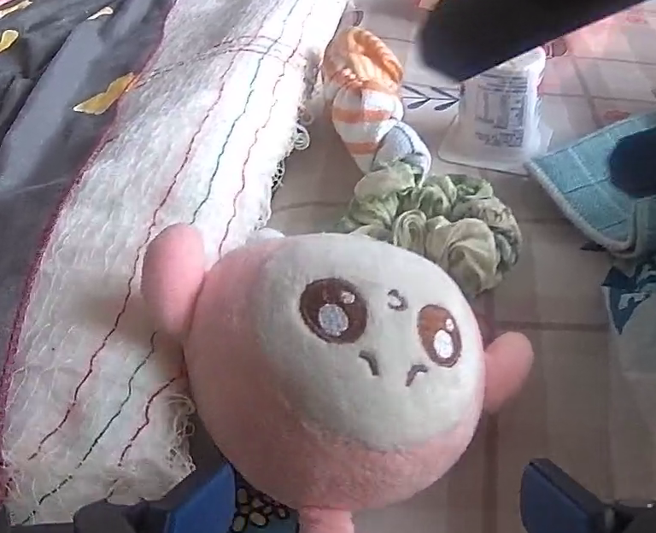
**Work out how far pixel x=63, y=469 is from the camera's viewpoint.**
Around 6.2 in

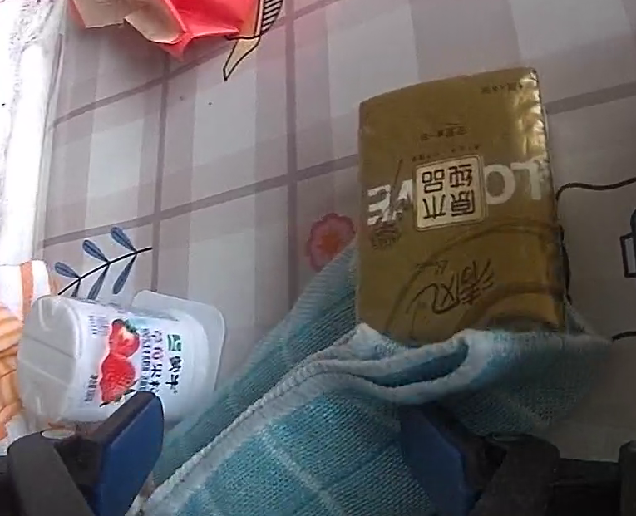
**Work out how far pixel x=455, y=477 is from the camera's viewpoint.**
Around 3.9 in

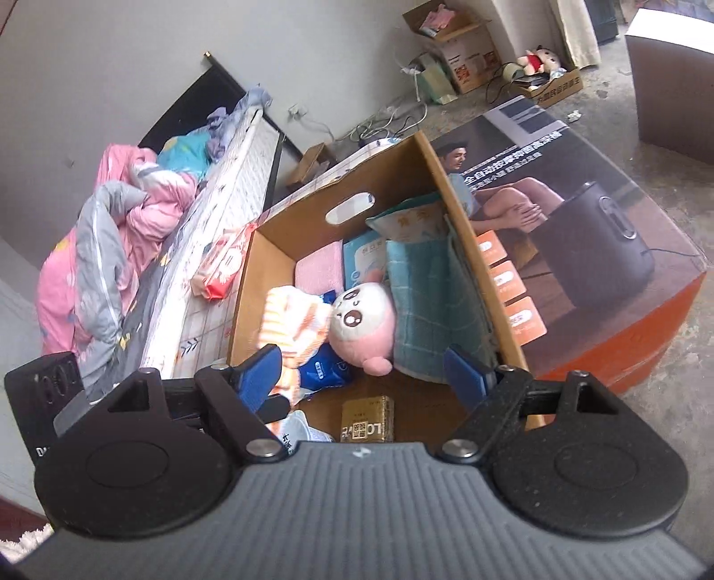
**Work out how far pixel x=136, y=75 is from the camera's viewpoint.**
Around 58.9 in

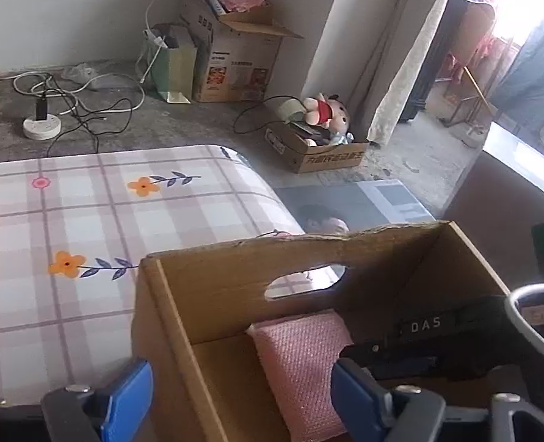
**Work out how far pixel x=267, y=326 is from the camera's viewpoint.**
Around 14.4 in

